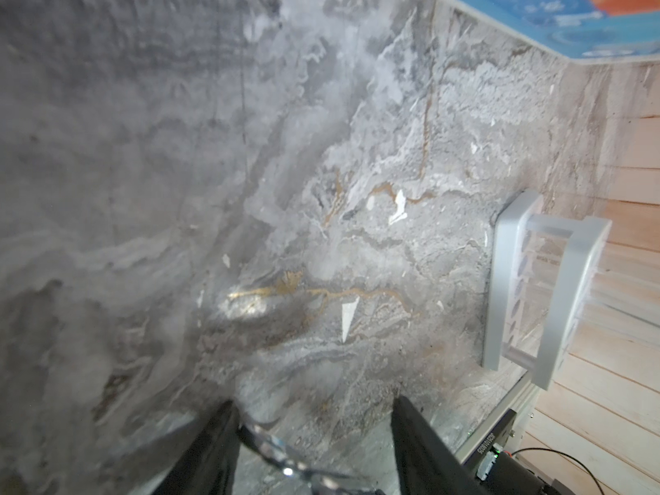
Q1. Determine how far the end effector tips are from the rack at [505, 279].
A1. 7.2 inches.

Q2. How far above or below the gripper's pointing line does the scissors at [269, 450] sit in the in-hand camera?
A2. Down: 1.1 inches.

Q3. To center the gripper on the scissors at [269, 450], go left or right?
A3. Left.

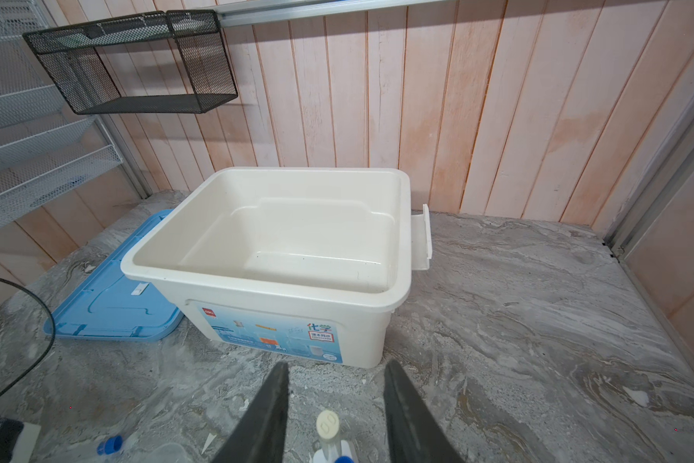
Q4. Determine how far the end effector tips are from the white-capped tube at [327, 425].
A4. 3.9 inches.

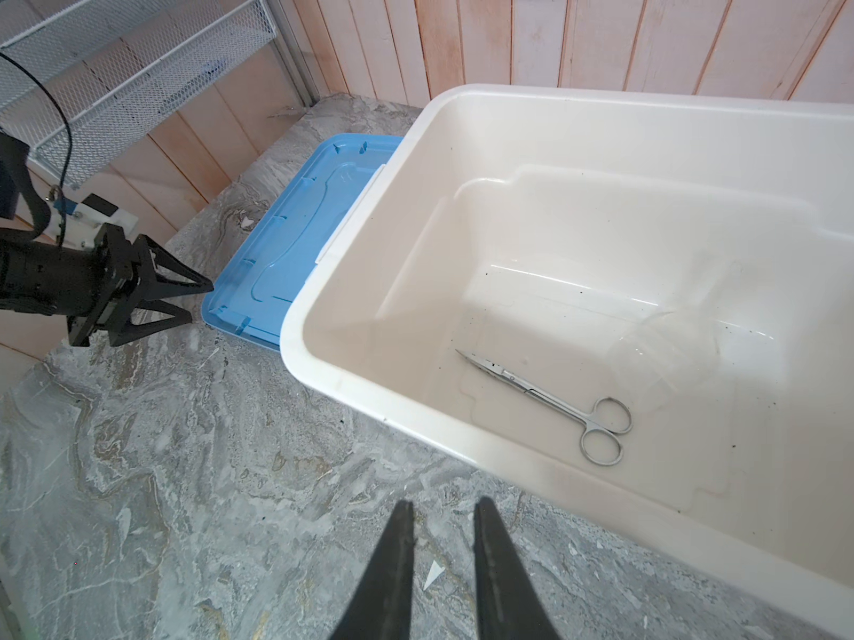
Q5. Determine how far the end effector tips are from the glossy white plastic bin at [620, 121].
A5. 10.1 inches.

